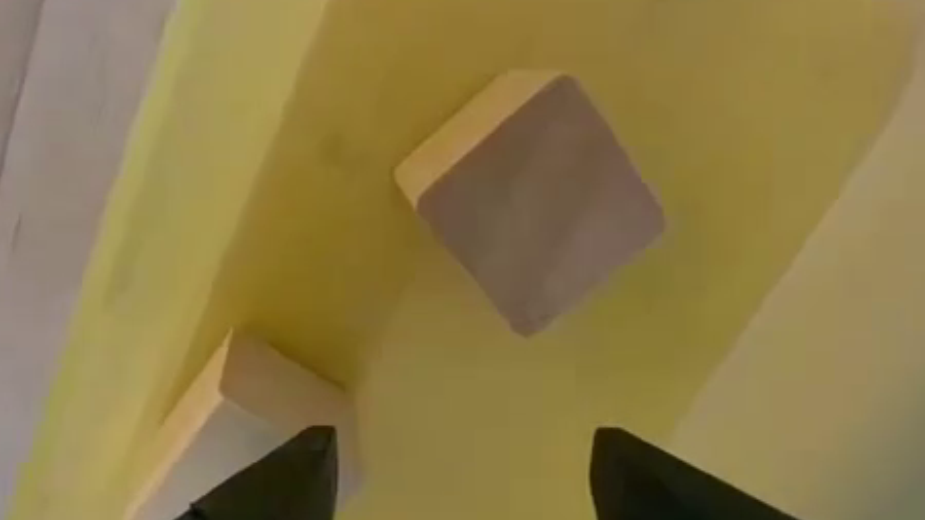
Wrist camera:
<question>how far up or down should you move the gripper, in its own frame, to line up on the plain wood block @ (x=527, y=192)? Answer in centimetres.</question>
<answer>Move 4 centimeters up.</answer>
